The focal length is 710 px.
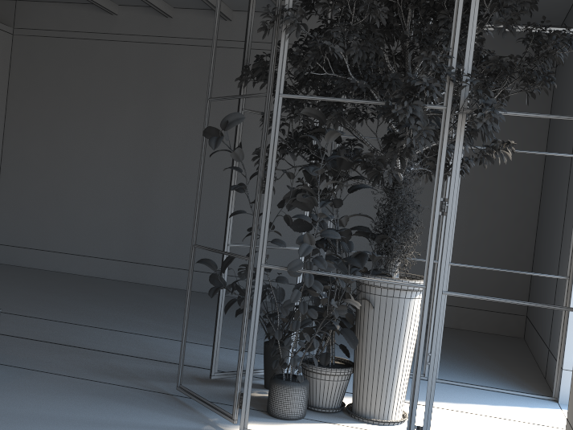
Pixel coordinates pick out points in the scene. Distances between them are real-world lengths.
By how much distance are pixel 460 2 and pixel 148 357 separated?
4125 millimetres

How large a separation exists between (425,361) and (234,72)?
19.0 ft

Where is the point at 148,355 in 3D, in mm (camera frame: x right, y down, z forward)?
(-1281, 1304, 6611)

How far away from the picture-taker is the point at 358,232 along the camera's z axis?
5556 mm

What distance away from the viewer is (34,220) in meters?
11.7

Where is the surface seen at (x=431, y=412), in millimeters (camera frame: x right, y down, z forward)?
(902, 1232, 4424)

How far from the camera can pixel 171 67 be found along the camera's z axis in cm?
1110

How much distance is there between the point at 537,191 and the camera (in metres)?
9.82

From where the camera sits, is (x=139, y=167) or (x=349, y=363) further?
(x=139, y=167)

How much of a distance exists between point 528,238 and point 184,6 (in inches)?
241

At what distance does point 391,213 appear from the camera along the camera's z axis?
536 cm

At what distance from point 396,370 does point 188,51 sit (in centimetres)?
723

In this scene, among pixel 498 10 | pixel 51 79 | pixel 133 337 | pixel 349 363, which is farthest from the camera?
pixel 51 79

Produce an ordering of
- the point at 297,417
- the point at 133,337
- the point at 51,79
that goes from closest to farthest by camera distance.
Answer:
1. the point at 297,417
2. the point at 133,337
3. the point at 51,79

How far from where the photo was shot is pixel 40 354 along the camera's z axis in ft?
20.5

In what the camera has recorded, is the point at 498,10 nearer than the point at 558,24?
Yes

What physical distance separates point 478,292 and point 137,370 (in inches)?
221

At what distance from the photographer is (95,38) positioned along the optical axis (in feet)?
37.4

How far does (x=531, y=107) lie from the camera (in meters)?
9.83

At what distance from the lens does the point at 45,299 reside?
8.95 meters

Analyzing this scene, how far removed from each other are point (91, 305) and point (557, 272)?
5.50 metres

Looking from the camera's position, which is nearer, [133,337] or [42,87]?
[133,337]

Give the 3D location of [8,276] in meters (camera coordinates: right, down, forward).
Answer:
(-4.07, 0.91, 10.47)
